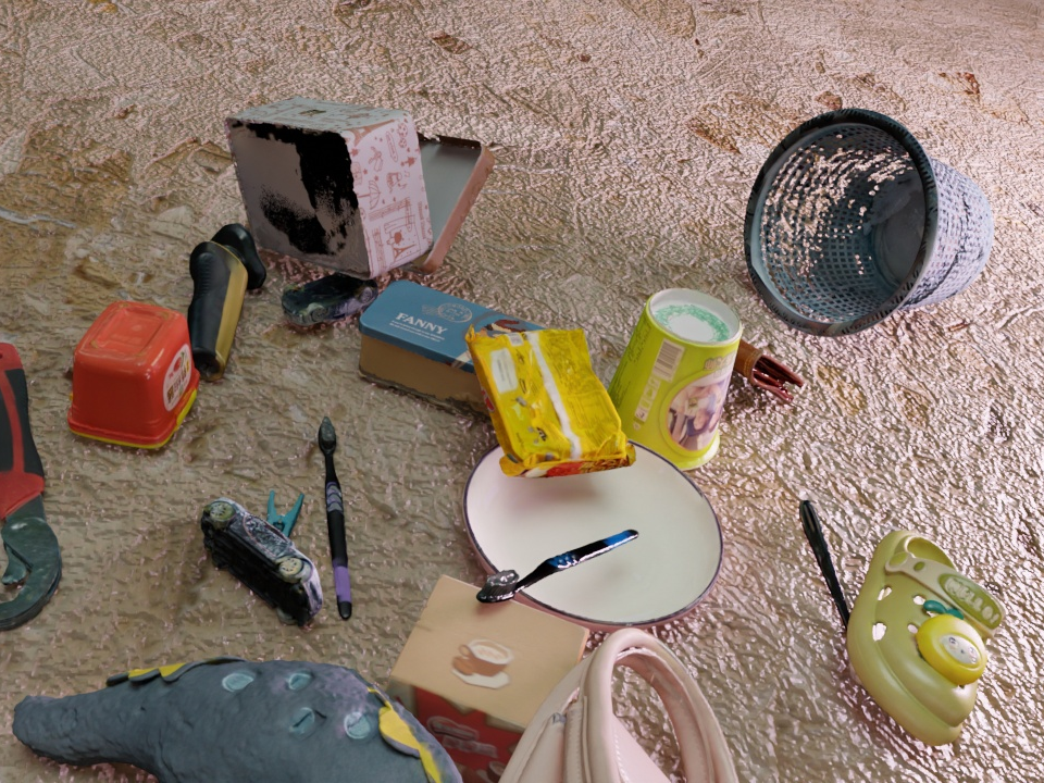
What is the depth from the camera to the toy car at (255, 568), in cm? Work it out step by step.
Opposite edges: (200, 515), (322, 604)
True span across the view ~ 9.7 cm
Apparent span = sqrt((322 - 200)**2 + (604 - 515)**2) = 151 px
Focal length ~ 1000 px
Depth = focal length * true span / apparent span = 1000 * 9.7 / 151 = 64.2 cm
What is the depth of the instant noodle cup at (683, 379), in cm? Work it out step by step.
Opposite edges: (695, 290), (661, 455)
True span across the view ~ 14.1 cm
Apparent span = sqrt((695 - 661)**2 + (455 - 290)**2) = 168 px
Depth = focal length * true span / apparent span = 1000 * 14.1 / 168 = 83.9 cm
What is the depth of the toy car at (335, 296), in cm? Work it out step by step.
Opposite edges: (284, 312), (375, 283)
True span across the view ~ 8.6 cm
Apparent span = sqrt((375 - 284)**2 + (312 - 283)**2) = 96 px
Depth = focal length * true span / apparent span = 1000 * 8.6 / 96 = 89.6 cm
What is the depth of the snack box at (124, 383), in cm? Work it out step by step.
Opposite edges: (133, 301), (133, 447)
True span across the view ~ 10.7 cm
Apparent span = 447 - 301 = 146 px
Depth = focal length * true span / apparent span = 1000 * 10.7 / 146 = 73.3 cm
